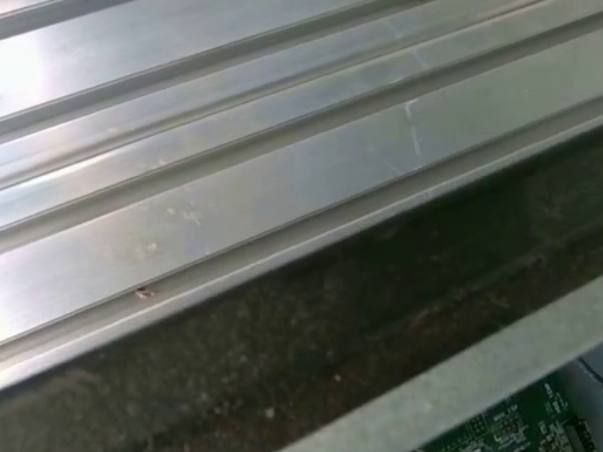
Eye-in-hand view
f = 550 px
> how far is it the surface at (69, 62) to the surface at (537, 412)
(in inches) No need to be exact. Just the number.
9
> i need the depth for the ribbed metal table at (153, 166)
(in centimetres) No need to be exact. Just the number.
22
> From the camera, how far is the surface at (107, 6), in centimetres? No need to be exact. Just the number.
22
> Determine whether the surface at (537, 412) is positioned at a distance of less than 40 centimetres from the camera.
yep
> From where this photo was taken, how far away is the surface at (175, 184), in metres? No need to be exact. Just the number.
0.22
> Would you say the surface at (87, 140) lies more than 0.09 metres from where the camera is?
yep
